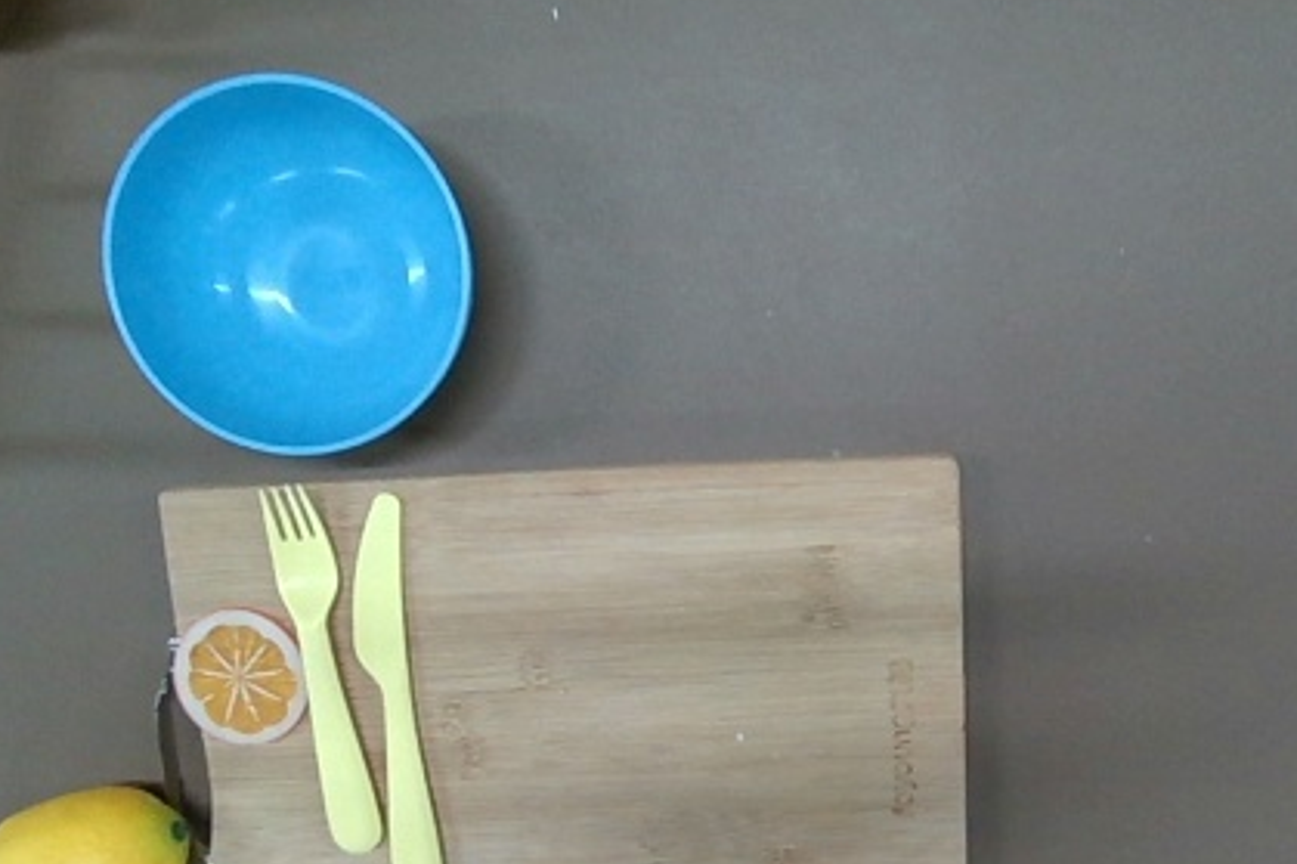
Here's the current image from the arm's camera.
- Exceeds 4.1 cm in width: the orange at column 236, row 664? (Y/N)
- Y
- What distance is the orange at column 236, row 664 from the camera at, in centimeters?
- Roughly 49.8 cm
